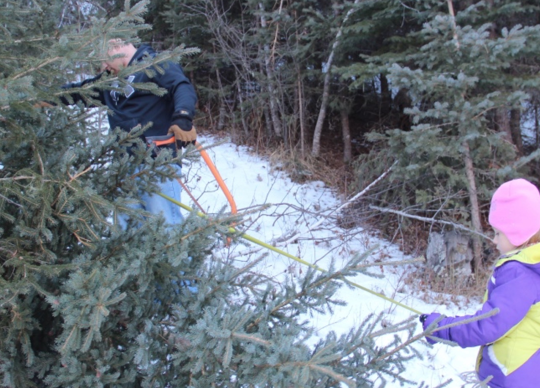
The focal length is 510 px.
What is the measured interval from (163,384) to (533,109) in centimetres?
987

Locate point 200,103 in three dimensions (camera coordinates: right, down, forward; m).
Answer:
(-1.83, -2.36, 13.50)

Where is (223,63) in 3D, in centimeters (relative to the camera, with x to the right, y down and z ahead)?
(-111, -313, 1240)

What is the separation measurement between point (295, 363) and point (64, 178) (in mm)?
1454

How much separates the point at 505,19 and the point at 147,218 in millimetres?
8752

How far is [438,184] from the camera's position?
7.22 meters

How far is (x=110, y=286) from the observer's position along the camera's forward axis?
2.13 m

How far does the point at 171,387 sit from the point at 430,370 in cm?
290

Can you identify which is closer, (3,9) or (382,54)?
(3,9)

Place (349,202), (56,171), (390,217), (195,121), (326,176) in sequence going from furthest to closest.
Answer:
(195,121) > (326,176) > (390,217) > (349,202) > (56,171)

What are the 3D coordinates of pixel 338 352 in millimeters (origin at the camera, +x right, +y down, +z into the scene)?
(317, 732, 2289)

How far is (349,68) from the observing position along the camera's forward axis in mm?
7778

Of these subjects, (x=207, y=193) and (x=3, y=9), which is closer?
(x=3, y=9)

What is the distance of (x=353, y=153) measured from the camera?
11598 millimetres

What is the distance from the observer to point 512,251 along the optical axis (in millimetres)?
2682

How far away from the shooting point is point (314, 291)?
2.44 m

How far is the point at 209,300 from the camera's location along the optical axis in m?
2.46

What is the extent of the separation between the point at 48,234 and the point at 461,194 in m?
5.81

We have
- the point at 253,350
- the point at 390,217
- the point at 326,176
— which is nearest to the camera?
the point at 253,350

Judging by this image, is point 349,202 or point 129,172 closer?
point 129,172

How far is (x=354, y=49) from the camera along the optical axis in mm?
9535

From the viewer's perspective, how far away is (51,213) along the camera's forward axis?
8.08 feet

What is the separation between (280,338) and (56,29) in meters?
2.37
